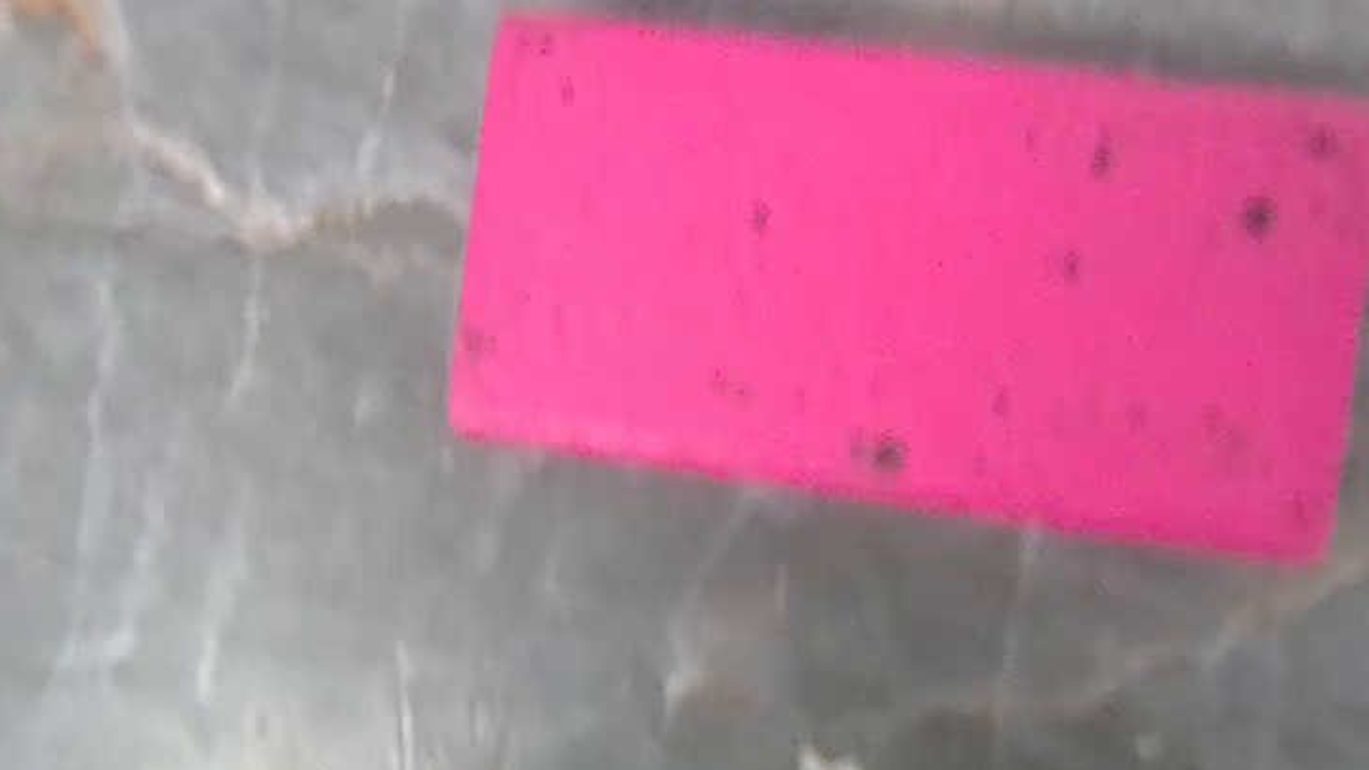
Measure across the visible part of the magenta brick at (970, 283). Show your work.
True size ~ 6.0 cm
Edge pixels: (469, 217), (1359, 335)
Size in the image = sqrt((1359 - 469)**2 + (335 - 217)**2) = 898 px
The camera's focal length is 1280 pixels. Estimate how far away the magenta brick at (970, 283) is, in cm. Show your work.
Distance from the camera = focal length * true size / size in the image = 1280 * 6.0 / 898 = 8.6 cm
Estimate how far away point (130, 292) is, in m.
0.109
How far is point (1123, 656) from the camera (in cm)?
9.9
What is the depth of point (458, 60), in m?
0.106
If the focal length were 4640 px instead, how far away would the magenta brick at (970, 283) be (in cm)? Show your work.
Distance from the camera = focal length * true size / size in the image = 4640 * 6.0 / 898 = 31.0 cm
